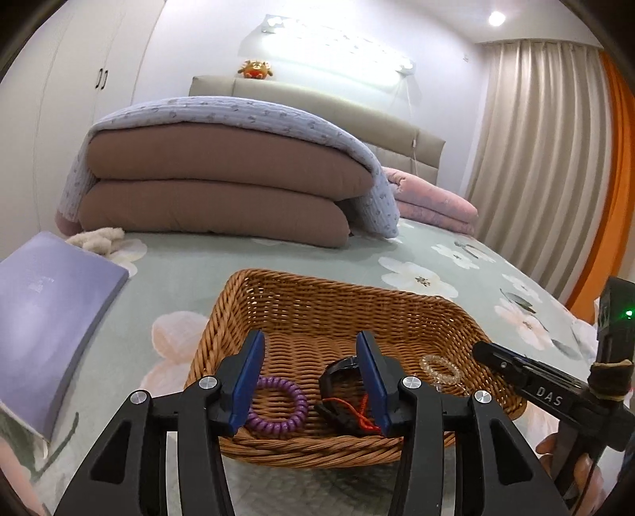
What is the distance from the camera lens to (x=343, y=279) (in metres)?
0.421

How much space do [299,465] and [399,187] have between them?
1197 millimetres

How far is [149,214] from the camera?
0.383 m

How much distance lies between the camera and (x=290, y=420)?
15.4cm

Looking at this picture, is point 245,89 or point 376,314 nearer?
point 376,314

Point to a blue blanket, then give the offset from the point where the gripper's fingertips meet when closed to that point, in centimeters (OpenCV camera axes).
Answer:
(222, 178), offset (-17.0, -21.1, 29.0)

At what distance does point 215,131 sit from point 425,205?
1.072 metres

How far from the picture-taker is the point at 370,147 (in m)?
1.485

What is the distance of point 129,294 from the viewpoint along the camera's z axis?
25.0 cm

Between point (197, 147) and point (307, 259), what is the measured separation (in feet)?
0.983

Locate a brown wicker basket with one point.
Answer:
(349, 301)

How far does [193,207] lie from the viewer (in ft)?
1.344

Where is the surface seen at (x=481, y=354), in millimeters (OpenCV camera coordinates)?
(148, 72, 169)

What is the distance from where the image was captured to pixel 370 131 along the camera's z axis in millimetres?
1435

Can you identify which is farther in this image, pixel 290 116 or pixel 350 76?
pixel 350 76

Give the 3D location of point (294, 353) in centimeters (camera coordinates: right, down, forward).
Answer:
(-1.8, 8.0, 23.3)

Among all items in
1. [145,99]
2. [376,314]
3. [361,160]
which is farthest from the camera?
[145,99]

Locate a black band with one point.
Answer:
[339, 366]

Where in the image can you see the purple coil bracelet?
(277, 411)

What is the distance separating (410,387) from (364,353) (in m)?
0.031

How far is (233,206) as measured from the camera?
437mm

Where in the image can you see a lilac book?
[47,317]

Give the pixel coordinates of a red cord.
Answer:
(359, 415)
